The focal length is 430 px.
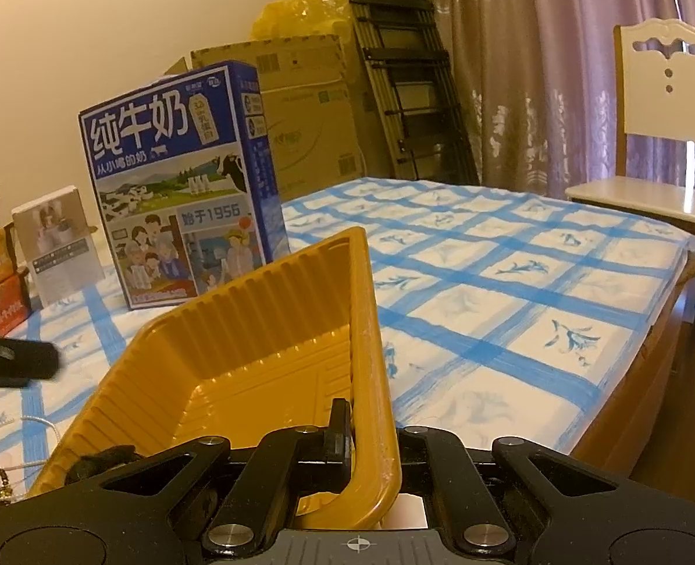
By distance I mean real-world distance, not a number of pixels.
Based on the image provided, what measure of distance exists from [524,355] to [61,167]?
4.396 ft

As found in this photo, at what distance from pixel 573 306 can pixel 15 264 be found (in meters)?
0.839

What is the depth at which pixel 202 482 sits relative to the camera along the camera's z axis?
72mm

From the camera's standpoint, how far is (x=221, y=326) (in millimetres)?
349

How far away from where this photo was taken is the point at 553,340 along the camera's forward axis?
331mm

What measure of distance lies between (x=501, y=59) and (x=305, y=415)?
172.6cm

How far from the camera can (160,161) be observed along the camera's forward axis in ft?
1.551

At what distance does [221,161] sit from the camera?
0.468 meters

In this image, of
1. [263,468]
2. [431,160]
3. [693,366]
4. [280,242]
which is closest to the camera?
[263,468]

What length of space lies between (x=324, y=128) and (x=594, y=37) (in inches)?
41.02

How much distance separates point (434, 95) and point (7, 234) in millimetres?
1678

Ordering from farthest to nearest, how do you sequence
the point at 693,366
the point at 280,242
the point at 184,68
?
the point at 693,366
the point at 184,68
the point at 280,242

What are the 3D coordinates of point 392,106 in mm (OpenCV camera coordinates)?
(171, -676, 1574)

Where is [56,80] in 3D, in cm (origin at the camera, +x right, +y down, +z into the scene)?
(-89.7, -63.4, 101.2)

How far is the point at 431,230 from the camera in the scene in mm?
653

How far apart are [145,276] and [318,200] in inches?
20.23

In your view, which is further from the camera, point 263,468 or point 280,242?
point 280,242

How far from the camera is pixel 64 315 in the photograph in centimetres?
58.8

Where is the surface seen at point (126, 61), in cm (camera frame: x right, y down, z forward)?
(-70.7, -71.6, 113.4)

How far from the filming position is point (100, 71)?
1094 mm

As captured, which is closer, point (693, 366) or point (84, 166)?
point (693, 366)

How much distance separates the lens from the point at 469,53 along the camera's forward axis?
1.635 meters
